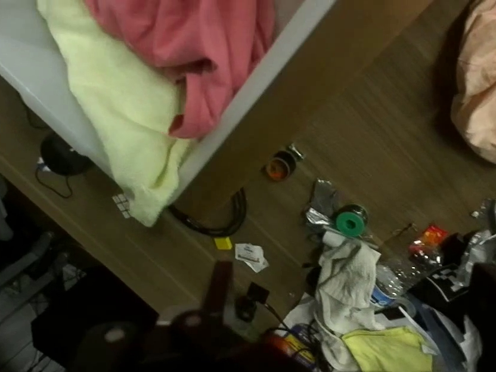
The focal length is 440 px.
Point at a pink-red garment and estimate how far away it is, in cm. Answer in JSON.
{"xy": [200, 37], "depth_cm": 31.2}
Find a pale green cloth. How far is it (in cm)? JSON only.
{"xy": [129, 99], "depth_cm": 42.5}
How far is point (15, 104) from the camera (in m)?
0.99
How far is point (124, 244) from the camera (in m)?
1.10
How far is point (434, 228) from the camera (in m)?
0.71
